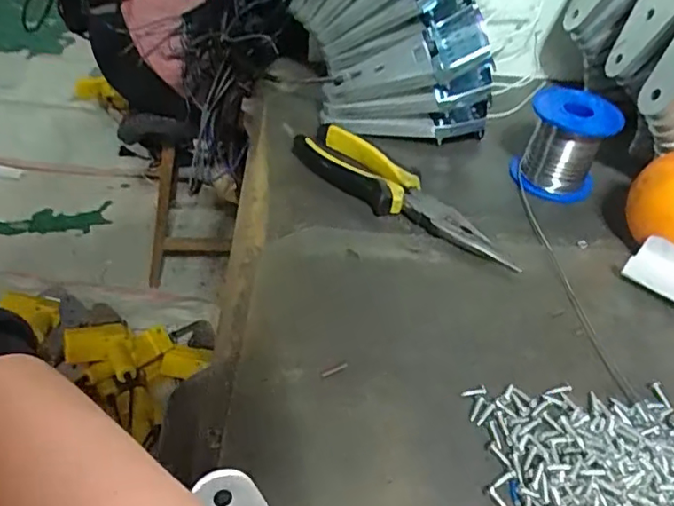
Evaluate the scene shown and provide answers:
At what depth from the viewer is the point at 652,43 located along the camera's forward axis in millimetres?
440

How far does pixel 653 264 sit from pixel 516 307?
101mm

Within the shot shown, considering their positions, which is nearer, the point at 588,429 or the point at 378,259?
the point at 588,429

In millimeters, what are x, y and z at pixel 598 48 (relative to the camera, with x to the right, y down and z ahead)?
(242, -190, 526)

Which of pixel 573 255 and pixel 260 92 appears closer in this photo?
pixel 573 255

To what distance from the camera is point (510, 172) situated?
18.49 inches

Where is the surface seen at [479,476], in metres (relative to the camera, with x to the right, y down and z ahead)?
(0.069, 0.108, 0.274)

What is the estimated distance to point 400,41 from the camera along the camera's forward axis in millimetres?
501

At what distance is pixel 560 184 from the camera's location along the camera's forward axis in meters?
0.46

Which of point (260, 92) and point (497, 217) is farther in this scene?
point (260, 92)

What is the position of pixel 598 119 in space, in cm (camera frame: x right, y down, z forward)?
(20.0, -10.2, 43.3)

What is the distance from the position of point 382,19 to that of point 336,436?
14.83 inches

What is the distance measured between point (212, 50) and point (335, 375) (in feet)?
1.71

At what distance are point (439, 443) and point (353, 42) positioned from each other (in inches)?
14.43

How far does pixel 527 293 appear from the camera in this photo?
367 millimetres

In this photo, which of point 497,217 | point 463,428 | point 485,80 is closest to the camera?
point 463,428

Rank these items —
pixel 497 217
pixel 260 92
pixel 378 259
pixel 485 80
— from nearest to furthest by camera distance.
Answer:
pixel 378 259 < pixel 497 217 < pixel 485 80 < pixel 260 92

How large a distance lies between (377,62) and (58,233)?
1124 millimetres

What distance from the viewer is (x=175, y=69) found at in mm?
821

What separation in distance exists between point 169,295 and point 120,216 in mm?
269

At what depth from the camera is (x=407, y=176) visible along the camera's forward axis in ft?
1.36

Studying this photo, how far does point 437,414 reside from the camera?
0.983 feet

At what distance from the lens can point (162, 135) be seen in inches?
39.15
